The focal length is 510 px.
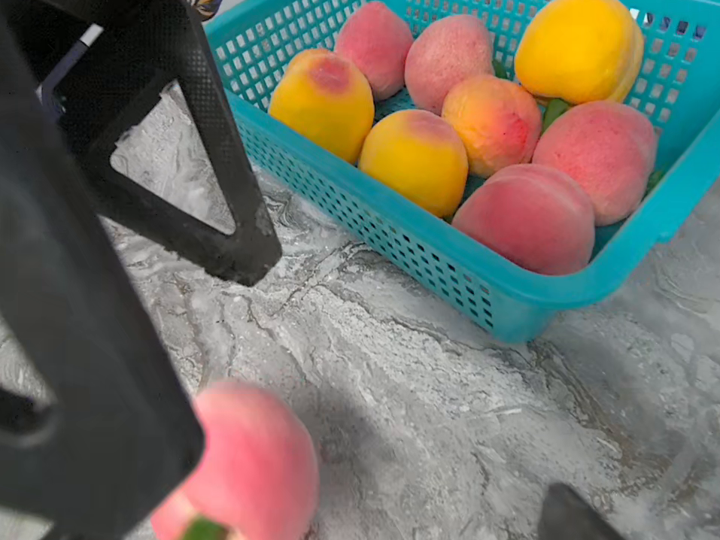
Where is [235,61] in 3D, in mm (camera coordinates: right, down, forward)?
(-108, -167, 414)

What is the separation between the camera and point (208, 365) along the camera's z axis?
33.0 centimetres

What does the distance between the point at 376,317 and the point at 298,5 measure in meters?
0.28

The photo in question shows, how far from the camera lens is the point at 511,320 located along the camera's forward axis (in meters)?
0.28

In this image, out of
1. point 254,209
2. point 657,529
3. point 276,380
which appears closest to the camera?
point 254,209

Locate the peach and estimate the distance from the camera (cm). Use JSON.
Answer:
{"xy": [251, 483], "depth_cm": 20.4}

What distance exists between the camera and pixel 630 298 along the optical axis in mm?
324

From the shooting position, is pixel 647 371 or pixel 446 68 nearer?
pixel 647 371

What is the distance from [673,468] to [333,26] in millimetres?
414

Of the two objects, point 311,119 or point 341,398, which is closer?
point 341,398

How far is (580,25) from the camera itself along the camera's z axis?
0.32 m

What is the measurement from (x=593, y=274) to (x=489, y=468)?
117 mm

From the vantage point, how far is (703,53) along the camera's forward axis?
0.34 m

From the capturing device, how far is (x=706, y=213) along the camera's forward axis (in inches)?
14.00

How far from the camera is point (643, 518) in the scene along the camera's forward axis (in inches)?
10.05

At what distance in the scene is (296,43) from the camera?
0.45 meters

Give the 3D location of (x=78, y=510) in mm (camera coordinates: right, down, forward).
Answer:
(-34, 27, 62)

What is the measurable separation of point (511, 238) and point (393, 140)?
10.0 centimetres
